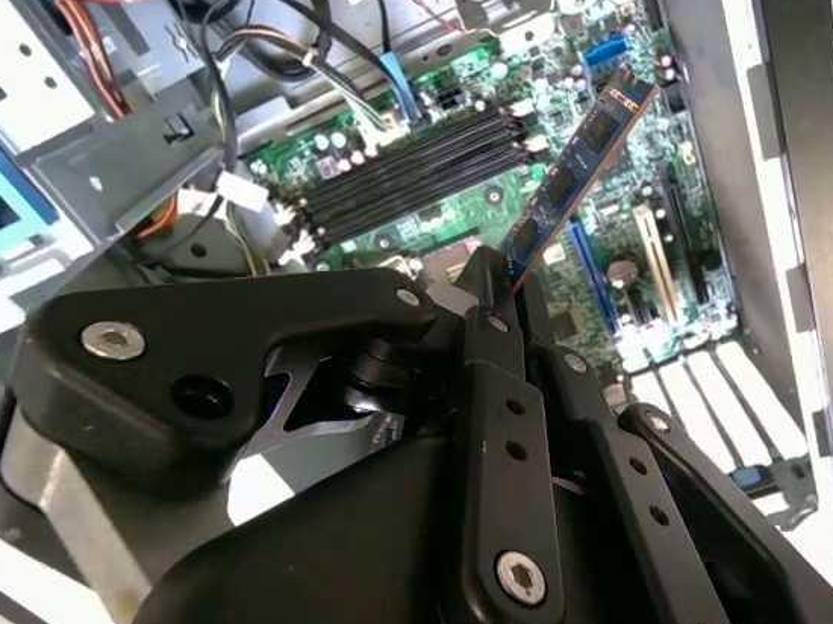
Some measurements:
ram position in the image - (x=577, y=171)
